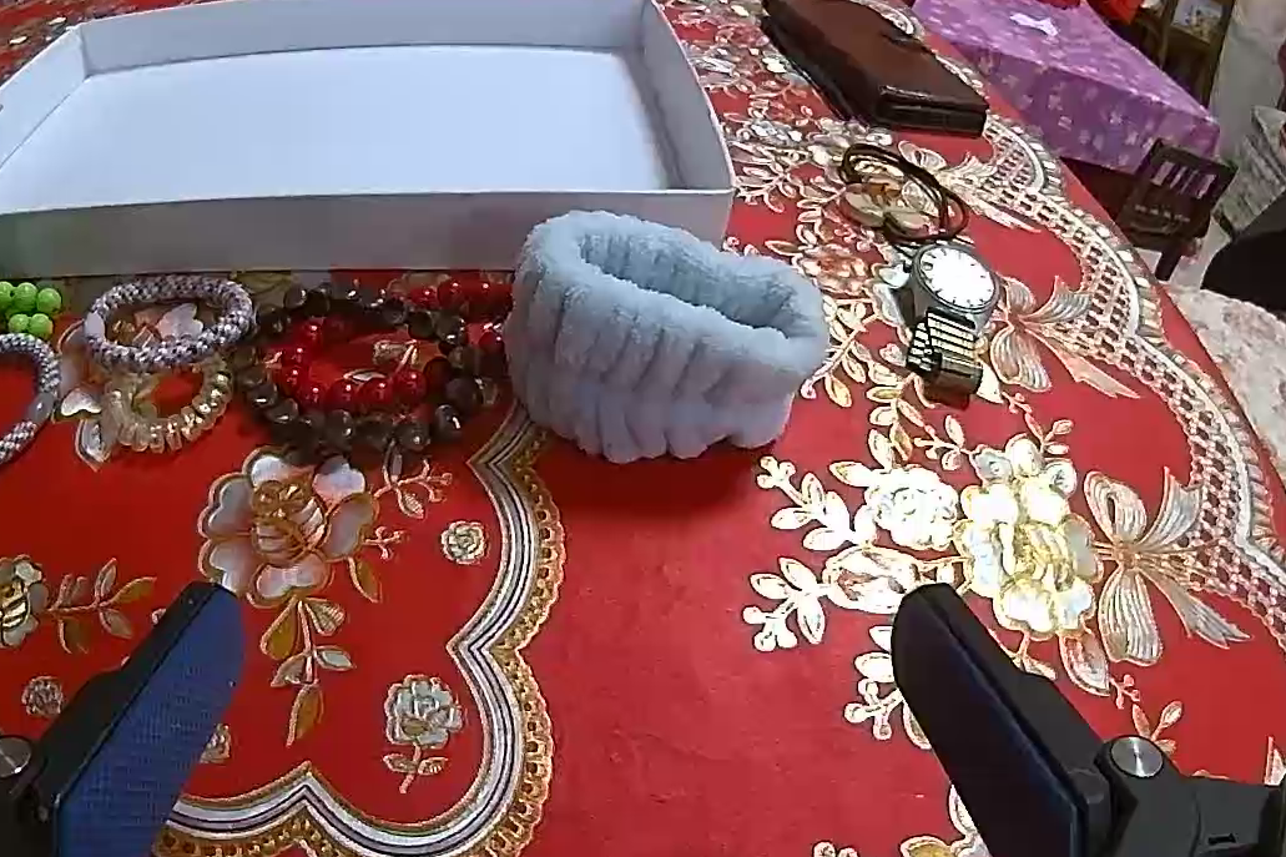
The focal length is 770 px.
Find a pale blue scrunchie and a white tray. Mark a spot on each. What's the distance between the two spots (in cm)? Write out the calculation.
Pale blue scrunchie: pixel (644, 338), depth ~ 17.4 cm
White tray: pixel (359, 125), depth ~ 32.2 cm
Difference across the image ~ 14.8 cm
Depth difference = 32.2 - 17.4 = 14.8 cm
Straight-line distance = sqrt(difference across the image**2 + depth difference**2) = sqrt(14.8**2 + 14.8**2) = 20.9 cm
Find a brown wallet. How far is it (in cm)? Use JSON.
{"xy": [845, 46], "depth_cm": 39.0}
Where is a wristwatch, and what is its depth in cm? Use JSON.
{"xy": [948, 293], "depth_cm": 24.3}
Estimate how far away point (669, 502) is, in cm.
19.2
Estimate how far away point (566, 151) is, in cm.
31.3
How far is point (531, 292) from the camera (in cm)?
18.6
